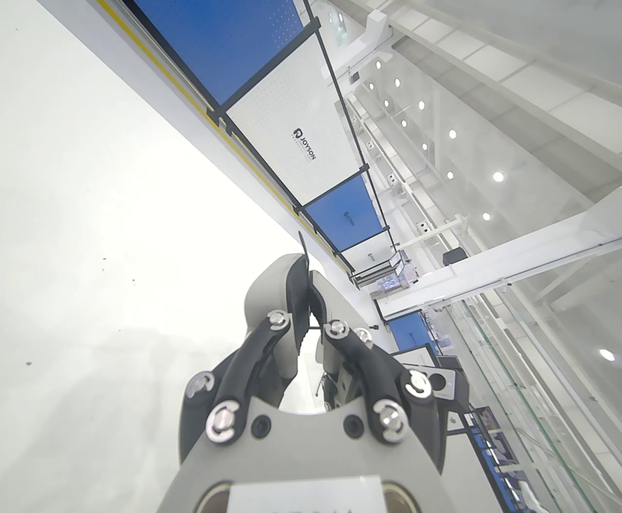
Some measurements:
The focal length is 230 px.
how far is point (x=543, y=56) from point (x=357, y=177) in real life
a) 2.8m b) 8.3m c) 4.9m d) 1.7m
Answer: a
Give me the range from the camera to point (x=357, y=177).
a) 2.4m b) 1.6m
Answer: a
Order point (x=436, y=264) and point (x=543, y=56) by distance to the camera: which is closest?
a) point (x=543, y=56) b) point (x=436, y=264)
Answer: a
Depth-wise, which is further back, point (x=176, y=460) or point (x=417, y=89)?
a) point (x=417, y=89) b) point (x=176, y=460)
Answer: a
Depth check: is point (x=139, y=76) in front of point (x=329, y=180) from the camera's point of view?
a) Yes b) No
Answer: a
